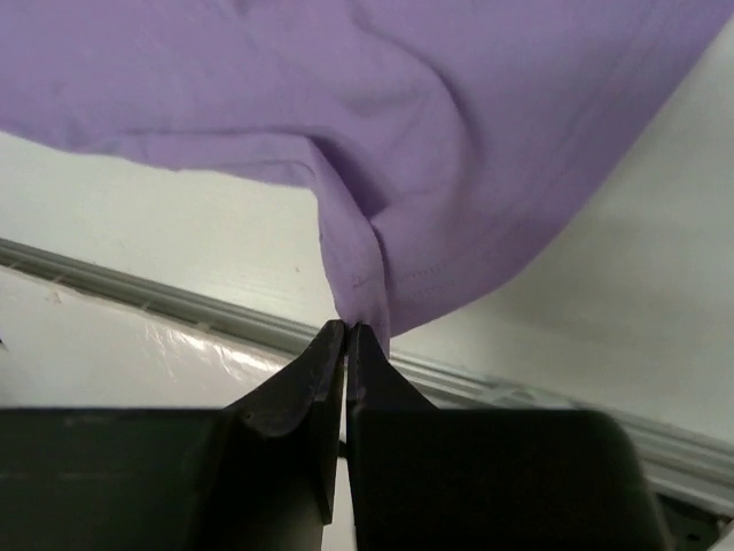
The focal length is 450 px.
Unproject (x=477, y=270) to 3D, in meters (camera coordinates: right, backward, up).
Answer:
(0.047, -0.191, 0.005)

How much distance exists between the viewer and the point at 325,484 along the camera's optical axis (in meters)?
0.095

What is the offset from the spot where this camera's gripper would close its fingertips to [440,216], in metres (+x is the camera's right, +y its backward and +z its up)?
(0.035, -0.023, 0.042)

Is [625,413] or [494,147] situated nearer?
[494,147]

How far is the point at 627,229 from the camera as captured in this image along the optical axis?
0.168 meters

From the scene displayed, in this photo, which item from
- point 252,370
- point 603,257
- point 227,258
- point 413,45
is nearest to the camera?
point 413,45

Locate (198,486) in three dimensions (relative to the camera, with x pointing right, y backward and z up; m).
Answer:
(-0.013, -0.034, -0.016)

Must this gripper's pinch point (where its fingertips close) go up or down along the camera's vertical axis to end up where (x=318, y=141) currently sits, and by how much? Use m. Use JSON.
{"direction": "up", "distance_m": 0.073}

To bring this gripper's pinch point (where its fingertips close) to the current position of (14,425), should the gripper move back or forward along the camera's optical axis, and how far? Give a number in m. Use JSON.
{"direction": "back", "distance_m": 0.115}

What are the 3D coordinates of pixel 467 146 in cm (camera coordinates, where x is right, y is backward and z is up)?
(3.6, -16.0, 4.9)

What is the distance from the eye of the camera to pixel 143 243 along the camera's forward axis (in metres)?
0.288

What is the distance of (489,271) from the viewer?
0.628 ft

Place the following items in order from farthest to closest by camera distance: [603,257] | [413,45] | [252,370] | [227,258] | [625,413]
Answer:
[252,370] > [227,258] > [625,413] > [603,257] > [413,45]

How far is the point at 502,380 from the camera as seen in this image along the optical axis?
23.9 centimetres

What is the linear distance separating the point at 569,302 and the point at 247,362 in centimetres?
21.7

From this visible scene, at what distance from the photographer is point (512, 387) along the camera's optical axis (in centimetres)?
24.0

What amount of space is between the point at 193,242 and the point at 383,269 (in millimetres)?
144

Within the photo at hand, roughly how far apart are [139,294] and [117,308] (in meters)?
0.021

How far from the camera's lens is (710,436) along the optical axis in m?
0.209

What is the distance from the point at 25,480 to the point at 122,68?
8.70 inches

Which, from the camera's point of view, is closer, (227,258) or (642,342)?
(642,342)

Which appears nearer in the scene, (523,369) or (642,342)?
(642,342)

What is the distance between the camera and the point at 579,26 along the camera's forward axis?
0.439 ft

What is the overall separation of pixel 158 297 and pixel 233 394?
93 millimetres

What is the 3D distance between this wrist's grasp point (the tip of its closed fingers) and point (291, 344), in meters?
0.154

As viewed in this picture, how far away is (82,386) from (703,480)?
53.3cm

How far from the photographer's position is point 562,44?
138 millimetres
